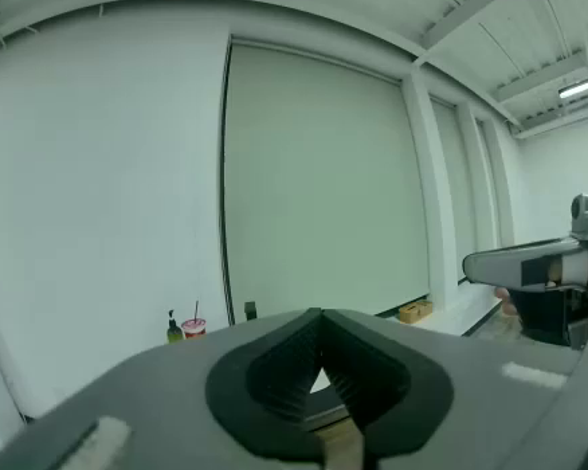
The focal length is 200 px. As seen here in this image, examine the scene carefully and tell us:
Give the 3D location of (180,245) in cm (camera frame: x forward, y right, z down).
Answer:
(81.1, -48.0, 4.9)

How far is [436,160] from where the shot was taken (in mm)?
1305

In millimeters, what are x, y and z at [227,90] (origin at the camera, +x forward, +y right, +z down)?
(1002, -414, -840)

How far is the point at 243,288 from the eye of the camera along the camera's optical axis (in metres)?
1.064

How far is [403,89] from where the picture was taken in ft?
4.493

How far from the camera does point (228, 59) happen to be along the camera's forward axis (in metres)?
0.982

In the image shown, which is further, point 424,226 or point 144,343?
point 424,226

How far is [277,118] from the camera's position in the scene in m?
1.090

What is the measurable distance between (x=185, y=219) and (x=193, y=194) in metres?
0.115

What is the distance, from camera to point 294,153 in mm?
1126

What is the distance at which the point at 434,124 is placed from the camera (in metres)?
1.322

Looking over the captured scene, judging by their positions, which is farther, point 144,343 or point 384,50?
point 384,50

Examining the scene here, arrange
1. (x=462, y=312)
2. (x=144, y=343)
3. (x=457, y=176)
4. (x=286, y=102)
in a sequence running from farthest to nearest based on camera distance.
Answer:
1. (x=457, y=176)
2. (x=462, y=312)
3. (x=286, y=102)
4. (x=144, y=343)

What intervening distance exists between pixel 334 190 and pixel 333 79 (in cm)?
84.2

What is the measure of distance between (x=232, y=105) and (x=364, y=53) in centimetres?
108.5

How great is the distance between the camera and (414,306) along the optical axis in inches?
52.19

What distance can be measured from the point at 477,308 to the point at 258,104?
2.442m

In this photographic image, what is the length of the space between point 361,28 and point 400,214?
142.5cm

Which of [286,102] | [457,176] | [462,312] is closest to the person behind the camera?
[286,102]

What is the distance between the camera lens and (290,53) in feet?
3.570

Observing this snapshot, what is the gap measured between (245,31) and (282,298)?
66.34 inches

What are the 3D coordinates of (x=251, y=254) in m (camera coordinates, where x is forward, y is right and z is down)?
(1.074, -0.225, 0.105)

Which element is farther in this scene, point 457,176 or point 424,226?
point 457,176
